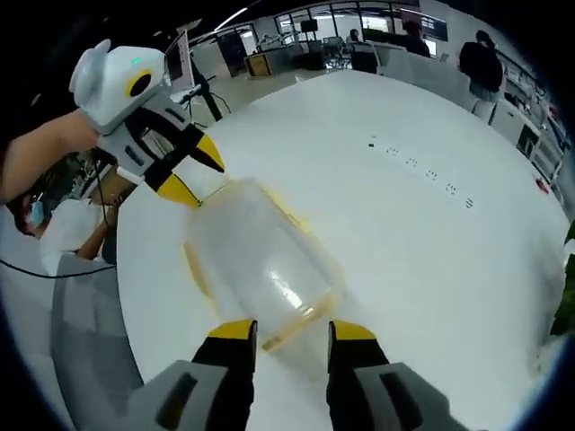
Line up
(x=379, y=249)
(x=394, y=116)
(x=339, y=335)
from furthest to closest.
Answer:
(x=394, y=116) > (x=379, y=249) > (x=339, y=335)

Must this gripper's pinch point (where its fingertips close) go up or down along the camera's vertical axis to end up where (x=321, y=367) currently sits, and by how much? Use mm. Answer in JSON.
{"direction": "down", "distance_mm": 87}

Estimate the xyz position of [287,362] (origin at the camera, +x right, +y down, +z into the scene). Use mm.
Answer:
(-2, 141, 168)

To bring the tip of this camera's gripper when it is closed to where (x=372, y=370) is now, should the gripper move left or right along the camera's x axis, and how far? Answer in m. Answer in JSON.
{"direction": "right", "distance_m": 0.021}

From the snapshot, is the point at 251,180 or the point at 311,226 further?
the point at 251,180

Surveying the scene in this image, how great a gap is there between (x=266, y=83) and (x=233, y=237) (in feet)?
13.918

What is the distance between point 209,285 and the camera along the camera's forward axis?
235 mm

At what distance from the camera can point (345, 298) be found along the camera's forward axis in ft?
0.628

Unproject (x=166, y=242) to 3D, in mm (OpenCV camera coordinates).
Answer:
(-226, 21, 297)

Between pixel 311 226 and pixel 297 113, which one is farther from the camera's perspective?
pixel 297 113

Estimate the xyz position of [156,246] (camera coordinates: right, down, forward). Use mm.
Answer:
(-255, 29, 300)

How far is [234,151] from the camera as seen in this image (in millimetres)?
391

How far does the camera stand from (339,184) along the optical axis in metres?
0.273

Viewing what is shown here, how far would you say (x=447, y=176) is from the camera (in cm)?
23.6

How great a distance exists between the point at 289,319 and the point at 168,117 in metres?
0.258

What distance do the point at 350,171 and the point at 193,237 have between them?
0.278 meters

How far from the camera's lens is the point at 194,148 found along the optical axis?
17.6 centimetres

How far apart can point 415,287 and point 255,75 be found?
18.313 ft

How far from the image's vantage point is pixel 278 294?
0.210 m

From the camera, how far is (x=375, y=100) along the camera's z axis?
41.4 cm

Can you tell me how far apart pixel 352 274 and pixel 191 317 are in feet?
0.711

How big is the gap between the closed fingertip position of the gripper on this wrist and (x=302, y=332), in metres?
0.077

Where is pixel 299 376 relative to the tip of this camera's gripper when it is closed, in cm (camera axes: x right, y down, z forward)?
(0.0, 9.8, 2.9)

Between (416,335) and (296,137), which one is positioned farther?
(296,137)

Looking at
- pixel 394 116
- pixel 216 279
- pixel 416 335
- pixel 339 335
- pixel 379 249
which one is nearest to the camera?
pixel 339 335

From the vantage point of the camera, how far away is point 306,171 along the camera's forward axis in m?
0.301

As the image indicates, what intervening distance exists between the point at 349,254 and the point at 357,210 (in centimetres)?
6.5
